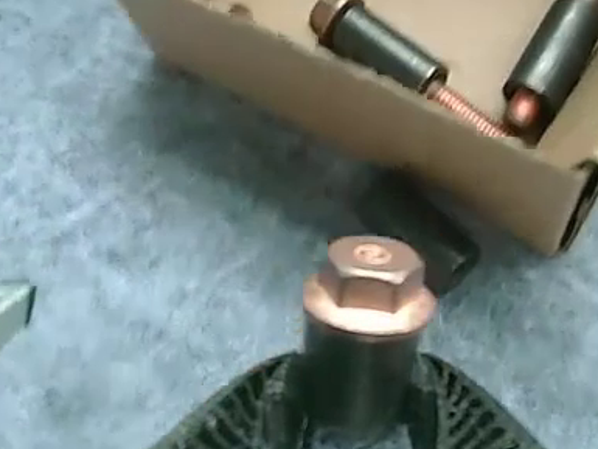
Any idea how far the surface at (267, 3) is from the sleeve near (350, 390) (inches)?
6.8
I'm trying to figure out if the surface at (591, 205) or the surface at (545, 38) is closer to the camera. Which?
surface at (591, 205)
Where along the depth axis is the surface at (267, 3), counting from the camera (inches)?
9.5
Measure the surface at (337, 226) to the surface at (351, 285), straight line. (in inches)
4.4
